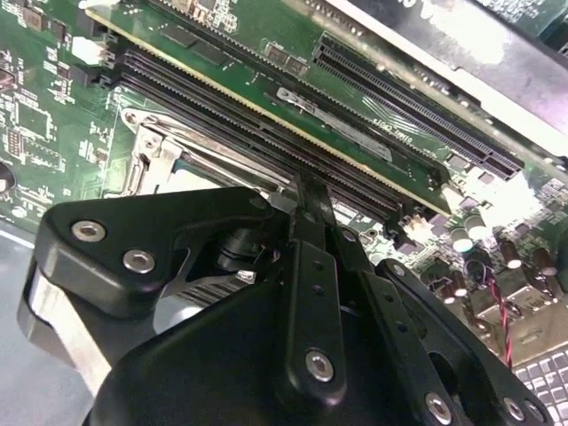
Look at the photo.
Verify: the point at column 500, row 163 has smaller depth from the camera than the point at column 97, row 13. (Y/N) N.
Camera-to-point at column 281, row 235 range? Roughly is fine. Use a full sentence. The range from the camera to the point at column 281, row 235 is 12 centimeters.
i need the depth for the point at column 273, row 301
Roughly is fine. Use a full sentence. The camera is separated from the point at column 273, row 301 by 8 centimeters.
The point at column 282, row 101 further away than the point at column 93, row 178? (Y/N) N.
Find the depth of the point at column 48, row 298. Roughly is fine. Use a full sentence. The camera sees the point at column 48, row 298 at a depth of 7 centimeters.
